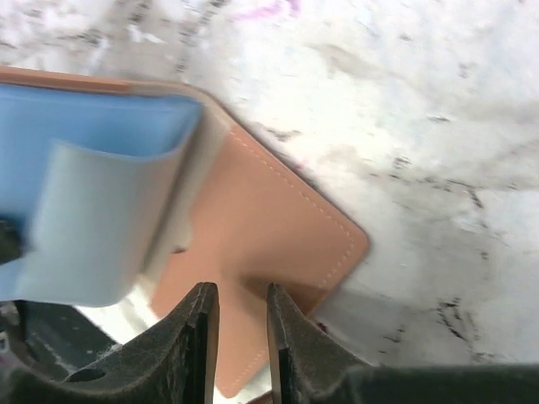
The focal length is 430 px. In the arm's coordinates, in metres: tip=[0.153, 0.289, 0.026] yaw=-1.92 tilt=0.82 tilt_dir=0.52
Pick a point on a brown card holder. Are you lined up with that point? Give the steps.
Brown card holder: at (264, 234)
Where the gripper would land if lowered straight down: (268, 277)
Gap right in the picture ≈ 0.001 m
Gap up in the picture ≈ 0.020 m
Picture right, in the arm's axes = (cos(yaw), sin(yaw)) = (cos(-1.92), sin(-1.92)) = (-0.342, -0.940)
Picture up, in the arm's axes = (-sin(yaw), cos(yaw)) = (0.940, -0.342)
Move = gap right × picture right + gap up × picture up = 0.001 × (-0.342, -0.940) + 0.020 × (0.940, -0.342) = (0.018, -0.008) m
Goal = tip + move = (0.153, 0.289) + (0.018, -0.008) = (0.171, 0.281) m
Length of the move = √(0.018² + (-0.008)²) = 0.01970 m
Lined up (within 0.02 m)? 0.01970 < 0.02, so yes
